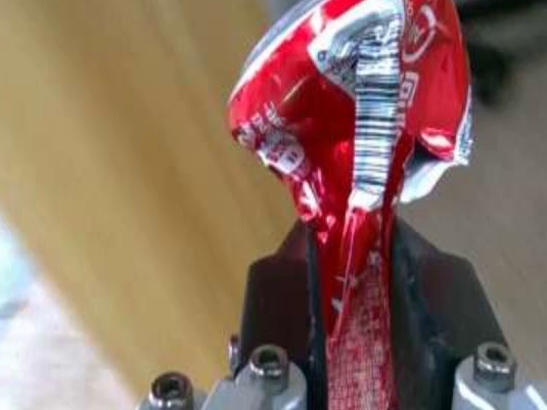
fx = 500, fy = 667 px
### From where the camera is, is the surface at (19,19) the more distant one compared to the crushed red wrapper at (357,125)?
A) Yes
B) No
A)

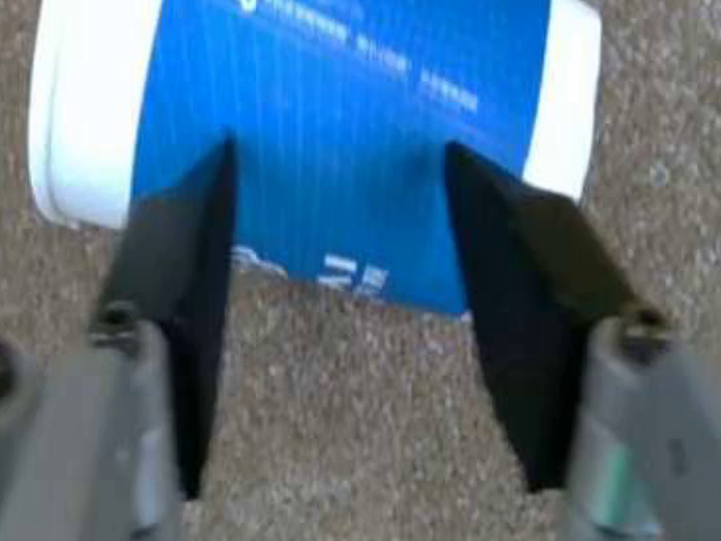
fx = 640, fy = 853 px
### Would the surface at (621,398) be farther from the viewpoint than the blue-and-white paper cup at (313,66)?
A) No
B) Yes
A)

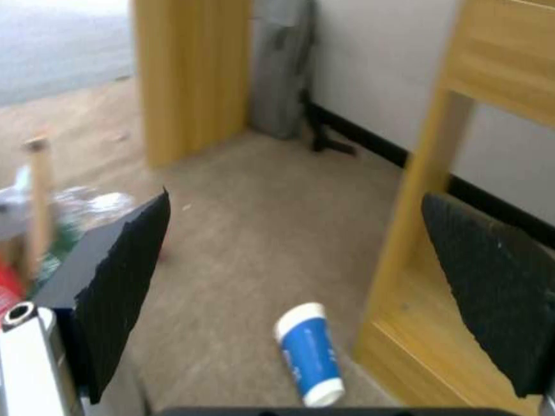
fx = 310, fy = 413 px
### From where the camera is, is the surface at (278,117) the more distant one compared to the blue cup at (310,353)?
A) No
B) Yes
B)

